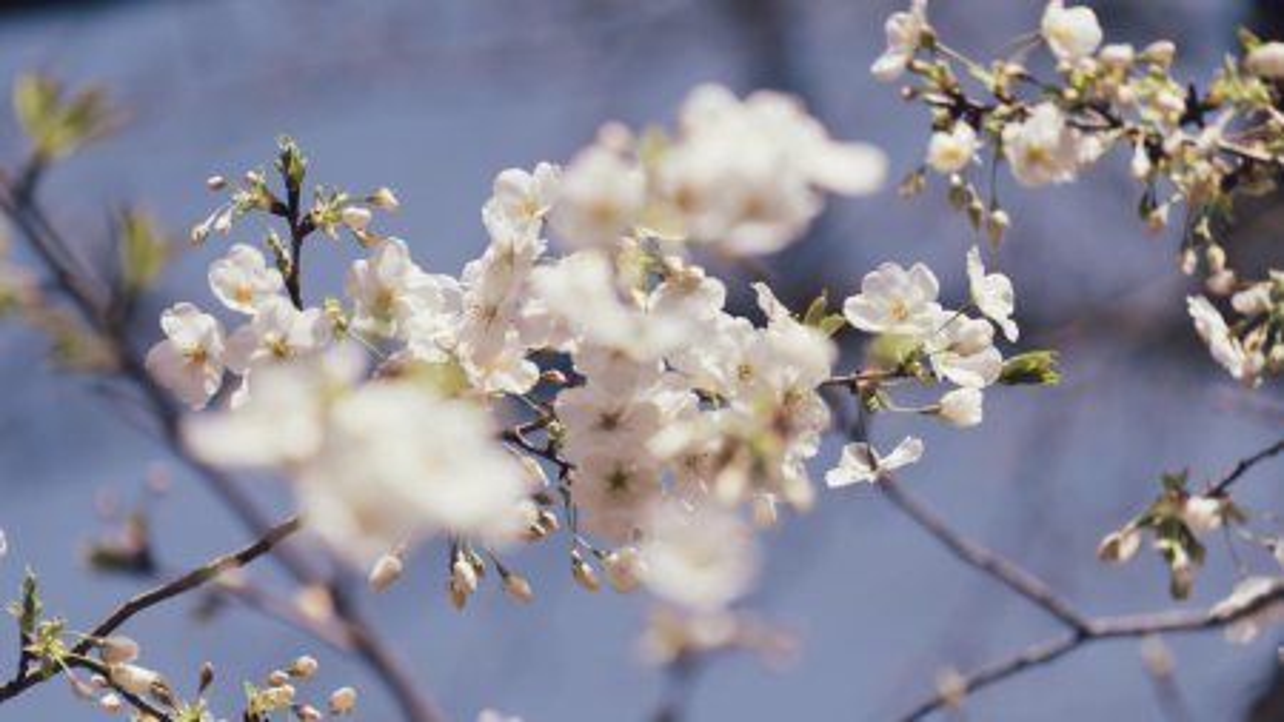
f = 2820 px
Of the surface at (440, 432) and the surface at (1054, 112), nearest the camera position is the surface at (440, 432).
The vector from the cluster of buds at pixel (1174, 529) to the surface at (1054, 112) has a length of 14cm.
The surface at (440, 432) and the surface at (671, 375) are 23cm apart.
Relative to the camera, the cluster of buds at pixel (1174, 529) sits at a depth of 90cm.
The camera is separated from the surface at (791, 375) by 88cm.
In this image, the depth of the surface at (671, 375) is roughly 88cm.
